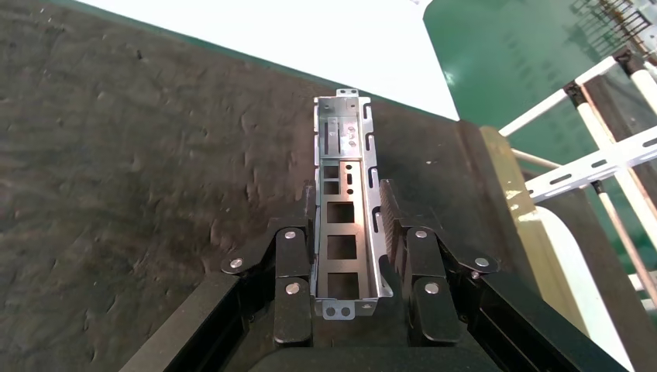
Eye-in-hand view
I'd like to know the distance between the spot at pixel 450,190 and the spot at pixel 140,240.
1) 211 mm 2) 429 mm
1
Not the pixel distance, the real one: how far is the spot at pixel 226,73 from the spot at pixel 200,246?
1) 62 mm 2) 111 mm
2
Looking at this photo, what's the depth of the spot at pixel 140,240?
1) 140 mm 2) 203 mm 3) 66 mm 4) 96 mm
1
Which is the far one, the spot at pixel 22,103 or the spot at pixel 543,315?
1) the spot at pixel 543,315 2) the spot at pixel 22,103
2
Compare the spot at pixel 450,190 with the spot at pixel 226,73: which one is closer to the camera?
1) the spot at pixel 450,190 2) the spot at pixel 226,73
2
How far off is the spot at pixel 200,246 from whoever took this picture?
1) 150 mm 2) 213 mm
1
